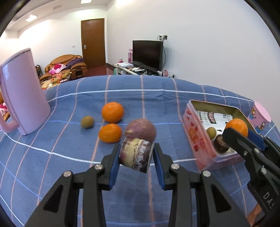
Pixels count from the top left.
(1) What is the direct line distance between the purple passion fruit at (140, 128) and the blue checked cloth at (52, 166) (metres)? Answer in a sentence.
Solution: The 3D distance between the purple passion fruit at (140, 128) and the blue checked cloth at (52, 166) comes to 0.170 m.
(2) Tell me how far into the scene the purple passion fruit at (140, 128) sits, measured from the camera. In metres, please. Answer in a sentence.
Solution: The depth at the purple passion fruit at (140, 128) is 0.155 m.
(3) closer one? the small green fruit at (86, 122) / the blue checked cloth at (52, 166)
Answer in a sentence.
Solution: Between the small green fruit at (86, 122) and the blue checked cloth at (52, 166), the one more in the foreground is the blue checked cloth.
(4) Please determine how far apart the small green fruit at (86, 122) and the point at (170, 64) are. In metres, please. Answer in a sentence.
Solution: The 3D distance between the small green fruit at (86, 122) and the point at (170, 64) comes to 1.494 m.
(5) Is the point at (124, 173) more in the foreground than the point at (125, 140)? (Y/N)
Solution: N
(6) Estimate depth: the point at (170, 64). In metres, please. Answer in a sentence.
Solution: The point at (170, 64) lies at roughly 1.325 m from the camera.
